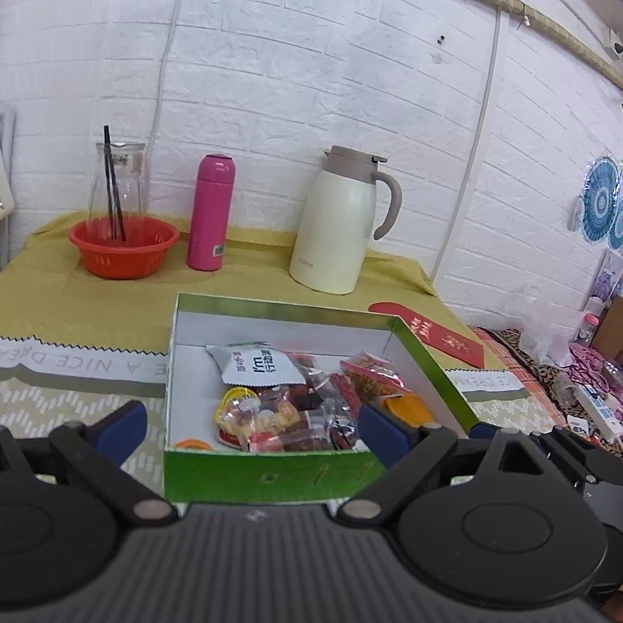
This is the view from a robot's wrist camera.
<question>Turning the image 90 degrees clockwise, in which half would the red envelope land, bottom or top?</question>
<answer>bottom</answer>
<question>To help someone find the white packet at 258,367, should I tell them to look right of the red envelope in the image?</question>
<answer>no</answer>
<question>If this image were projected onto a see-through screen, is the red basket at 123,249 on the right or left for viewers on the projector's side?</question>
<answer>left</answer>
<question>Is the strip of image to the left of the pink bottle at 210,213 wider than the strip to its right?</question>
<answer>no</answer>
<question>If the photo is cropped starting at the lower edge, would the red envelope be removed before the cream thermos jug?</question>
<answer>yes</answer>
<question>If the arm must grab whichever item is horizontally nearer the left edge of the image, which does it take, the pink bottle at 210,213 or the cream thermos jug?</question>
<answer>the pink bottle</answer>
